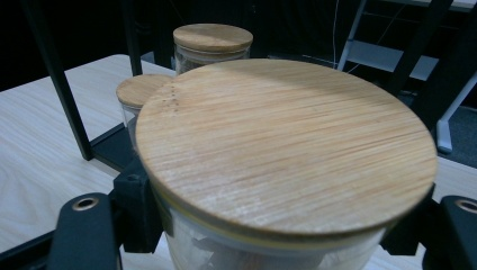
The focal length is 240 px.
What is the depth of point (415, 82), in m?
1.864
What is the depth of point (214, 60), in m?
0.190
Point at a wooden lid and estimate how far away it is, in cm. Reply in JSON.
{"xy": [287, 153], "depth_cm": 6.2}
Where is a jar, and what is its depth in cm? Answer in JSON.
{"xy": [210, 43], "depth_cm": 18.5}
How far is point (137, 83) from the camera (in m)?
0.261
